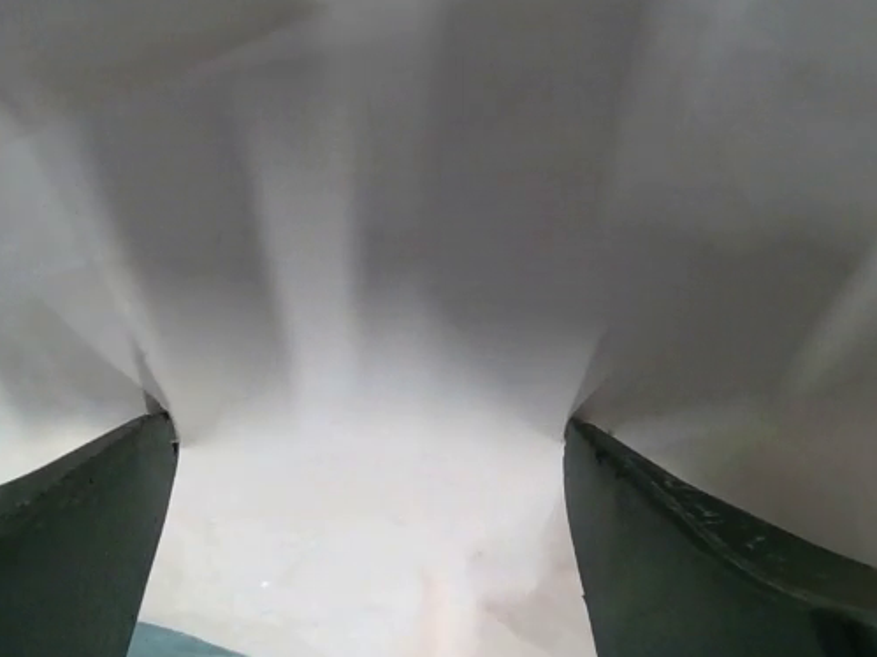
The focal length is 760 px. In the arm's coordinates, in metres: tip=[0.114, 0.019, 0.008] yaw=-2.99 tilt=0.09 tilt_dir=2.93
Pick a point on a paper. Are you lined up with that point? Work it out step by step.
Paper: pixel (457, 181)
Spot straight below the gripper: (365, 424)
Error right in the image ~ 0.014 m
Error up in the image ~ 0.060 m
Image right, in the arm's axes = (cos(yaw), sin(yaw)) = (cos(-2.99), sin(-2.99)) = (-0.989, -0.151)
Image up, in the arm's axes = (-sin(yaw), cos(yaw)) = (0.151, -0.989)
Move = error right * image right + error up * image up = 0.014 * (-0.989, -0.151) + 0.060 * (0.151, -0.989) = (-0.005, -0.061) m
New position = tip + move = (0.114, 0.019) + (-0.005, -0.061) = (0.109, -0.042) m
Length of the move = sqrt((-0.005)**2 + (-0.061)**2) = 0.061 m
Lined up (within 0.02 m)? 0.061 >= 0.02, so no
